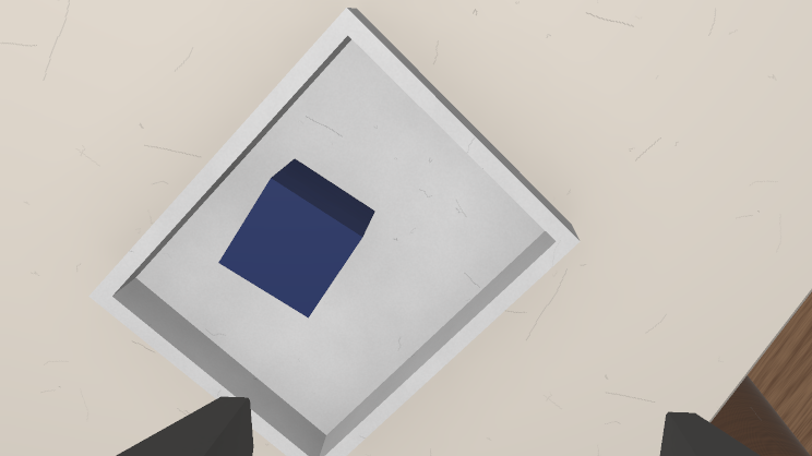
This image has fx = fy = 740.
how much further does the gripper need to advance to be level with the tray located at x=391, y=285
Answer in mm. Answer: Around 142 millimetres to go.
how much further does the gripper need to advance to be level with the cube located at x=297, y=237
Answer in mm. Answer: Around 111 millimetres to go.
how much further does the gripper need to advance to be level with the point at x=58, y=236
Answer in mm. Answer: Around 145 millimetres to go.
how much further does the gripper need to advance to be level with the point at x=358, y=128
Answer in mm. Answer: Around 144 millimetres to go.
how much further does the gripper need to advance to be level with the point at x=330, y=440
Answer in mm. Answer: Around 131 millimetres to go.
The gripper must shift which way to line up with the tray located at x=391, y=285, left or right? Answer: Left, judging by the image.
